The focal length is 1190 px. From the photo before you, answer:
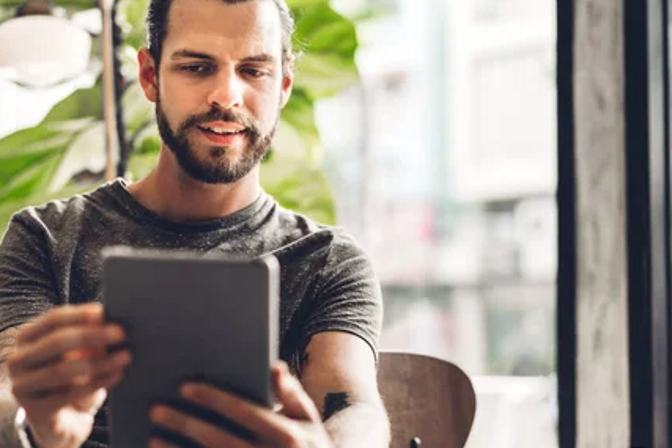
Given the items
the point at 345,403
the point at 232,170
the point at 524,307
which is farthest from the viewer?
the point at 524,307

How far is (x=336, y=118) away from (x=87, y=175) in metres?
4.33

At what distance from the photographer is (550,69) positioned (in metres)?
2.71

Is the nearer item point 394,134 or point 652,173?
point 652,173

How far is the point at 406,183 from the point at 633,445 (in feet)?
17.0

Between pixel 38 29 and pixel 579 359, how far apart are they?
139cm

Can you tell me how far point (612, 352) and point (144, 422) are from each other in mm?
1641

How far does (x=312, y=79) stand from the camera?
2.85 meters

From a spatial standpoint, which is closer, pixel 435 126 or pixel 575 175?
pixel 575 175

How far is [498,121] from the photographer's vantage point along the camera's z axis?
7.16 m

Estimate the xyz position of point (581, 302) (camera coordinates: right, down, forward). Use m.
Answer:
(0.52, 0.17, 2.51)

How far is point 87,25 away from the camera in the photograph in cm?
294

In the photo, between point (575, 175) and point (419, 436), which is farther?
point (575, 175)

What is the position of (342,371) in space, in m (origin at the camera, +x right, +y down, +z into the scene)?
(0.01, 0.20, 1.56)

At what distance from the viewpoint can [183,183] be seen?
69.8 inches

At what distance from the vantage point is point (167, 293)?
977 millimetres

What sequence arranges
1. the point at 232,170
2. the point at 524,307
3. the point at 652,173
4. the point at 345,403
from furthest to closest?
the point at 524,307 > the point at 652,173 > the point at 232,170 > the point at 345,403

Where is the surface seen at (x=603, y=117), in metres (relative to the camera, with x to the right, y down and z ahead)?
(0.56, -0.22, 2.49)

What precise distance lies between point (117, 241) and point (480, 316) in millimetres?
5490

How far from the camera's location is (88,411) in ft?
3.83

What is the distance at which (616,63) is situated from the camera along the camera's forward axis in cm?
250

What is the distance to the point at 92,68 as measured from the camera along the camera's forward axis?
2962mm

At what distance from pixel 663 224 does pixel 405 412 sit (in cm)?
98
